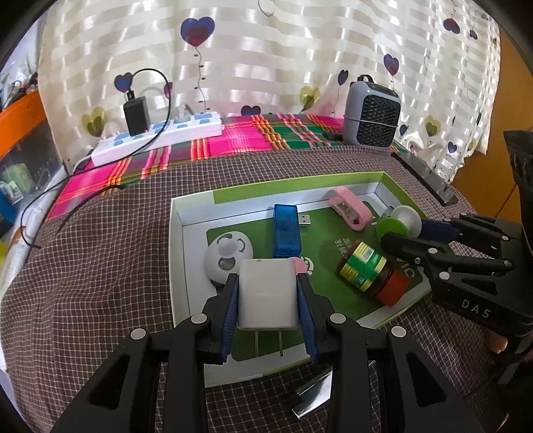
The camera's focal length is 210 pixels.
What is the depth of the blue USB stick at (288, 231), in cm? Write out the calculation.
Physical size ≈ 2.3 cm
Edge pixels: (273, 231), (300, 231)
Apparent size = 300 - 273 = 27 px
Distance from the camera = focal length * physical size / apparent size = 210 * 2.3 / 27 = 17.9 cm
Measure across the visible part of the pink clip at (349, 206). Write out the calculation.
Physical size ≈ 2.6 cm
Edge pixels: (339, 215), (359, 198)
Apparent size = sqrt((359 - 339)^2 + (215 - 198)^2) = 26 px
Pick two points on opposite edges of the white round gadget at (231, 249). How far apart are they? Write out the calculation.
Physical size ≈ 4.2 cm
Edge pixels: (206, 274), (246, 236)
Apparent size = sqrt((246 - 206)^2 + (274 - 236)^2) = 55 px
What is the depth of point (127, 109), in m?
0.24
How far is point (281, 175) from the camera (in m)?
0.25
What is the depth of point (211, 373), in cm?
10.1
